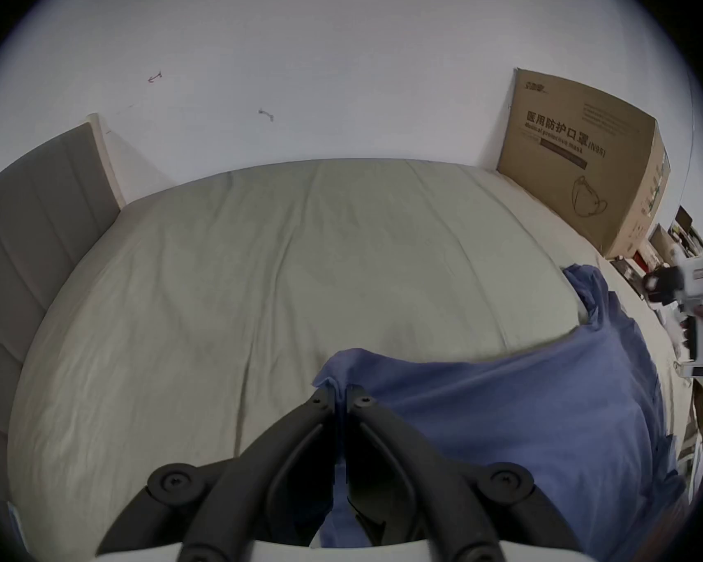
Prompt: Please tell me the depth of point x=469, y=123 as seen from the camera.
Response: Approx. 27.3 inches.

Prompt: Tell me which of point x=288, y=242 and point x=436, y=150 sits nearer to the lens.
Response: Point x=288, y=242.

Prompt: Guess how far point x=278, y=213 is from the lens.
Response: Approx. 16.0 inches.

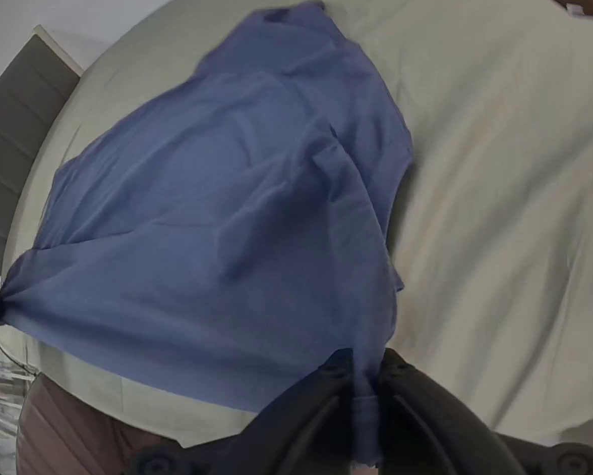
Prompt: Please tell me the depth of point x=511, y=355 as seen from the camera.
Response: Approx. 4.8 inches.

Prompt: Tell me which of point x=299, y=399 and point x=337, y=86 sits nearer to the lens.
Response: Point x=299, y=399.

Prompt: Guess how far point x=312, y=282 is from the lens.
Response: Approx. 7.6 inches.

